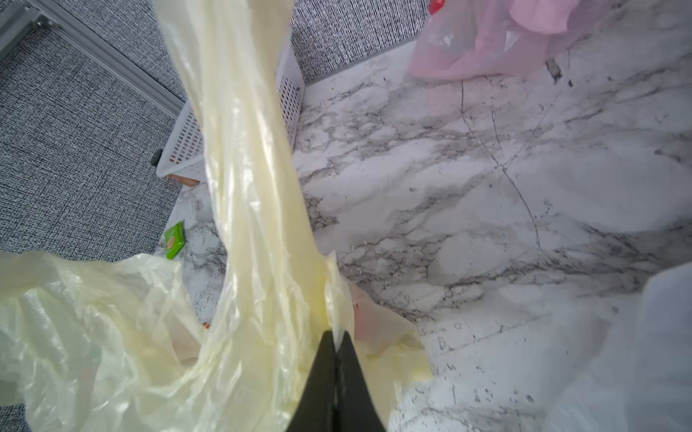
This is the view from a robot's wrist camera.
measured depth of the spot at (175,138):
59 centimetres
the spot at (432,203) observed depth:
30 centimetres
measured depth of the spot at (603,273):
20 centimetres
